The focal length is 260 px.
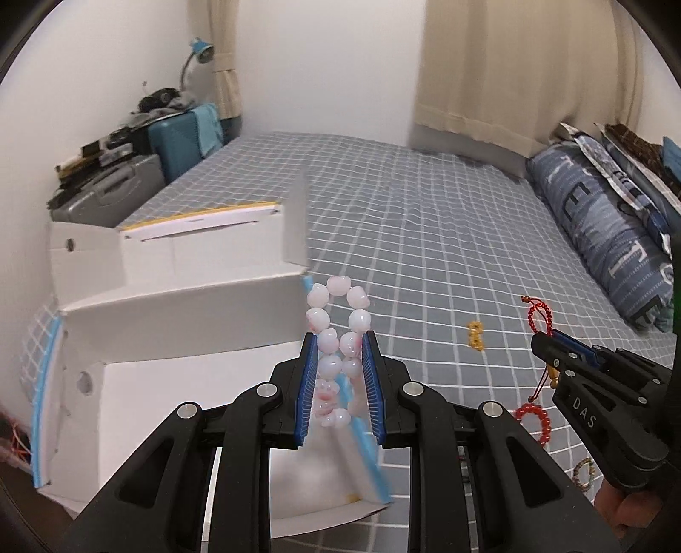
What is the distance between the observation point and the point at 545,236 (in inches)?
26.77

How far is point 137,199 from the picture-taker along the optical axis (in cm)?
68.4

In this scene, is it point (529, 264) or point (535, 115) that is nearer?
point (529, 264)

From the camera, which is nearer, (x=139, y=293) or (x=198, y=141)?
(x=139, y=293)

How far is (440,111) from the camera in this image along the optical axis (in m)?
0.82

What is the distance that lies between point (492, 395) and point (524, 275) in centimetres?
37.0

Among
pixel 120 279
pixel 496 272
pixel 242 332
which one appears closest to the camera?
pixel 242 332

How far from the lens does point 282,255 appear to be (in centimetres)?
48.2

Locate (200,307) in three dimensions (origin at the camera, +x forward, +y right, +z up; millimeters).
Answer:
(256, -150, -30)

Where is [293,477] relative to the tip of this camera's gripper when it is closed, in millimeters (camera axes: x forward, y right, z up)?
(82, -47, -173)

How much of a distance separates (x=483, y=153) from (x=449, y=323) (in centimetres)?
99.7

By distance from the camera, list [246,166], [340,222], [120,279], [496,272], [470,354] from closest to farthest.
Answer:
[470,354], [120,279], [496,272], [340,222], [246,166]

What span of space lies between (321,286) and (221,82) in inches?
49.01

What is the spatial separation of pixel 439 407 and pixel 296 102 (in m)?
1.28

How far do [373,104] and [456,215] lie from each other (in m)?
0.65

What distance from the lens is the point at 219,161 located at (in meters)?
0.89

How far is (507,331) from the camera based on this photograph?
37.6 centimetres

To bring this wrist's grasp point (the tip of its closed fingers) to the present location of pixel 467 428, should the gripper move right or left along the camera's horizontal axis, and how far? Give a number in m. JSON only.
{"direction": "right", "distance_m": 0.038}

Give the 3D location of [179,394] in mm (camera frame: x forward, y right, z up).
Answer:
(263, -201, -145)

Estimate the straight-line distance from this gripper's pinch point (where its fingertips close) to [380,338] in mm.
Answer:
244

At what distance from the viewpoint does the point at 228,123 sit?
42.08 inches

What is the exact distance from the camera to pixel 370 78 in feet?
2.85

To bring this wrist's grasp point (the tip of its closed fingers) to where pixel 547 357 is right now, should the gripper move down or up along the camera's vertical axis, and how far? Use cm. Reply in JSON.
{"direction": "down", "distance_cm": 2.0}

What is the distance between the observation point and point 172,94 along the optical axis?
2.374 ft

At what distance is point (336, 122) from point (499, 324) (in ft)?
3.49

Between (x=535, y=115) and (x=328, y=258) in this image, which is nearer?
(x=328, y=258)

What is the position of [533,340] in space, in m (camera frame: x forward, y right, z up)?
(0.156, 0.150, -0.047)
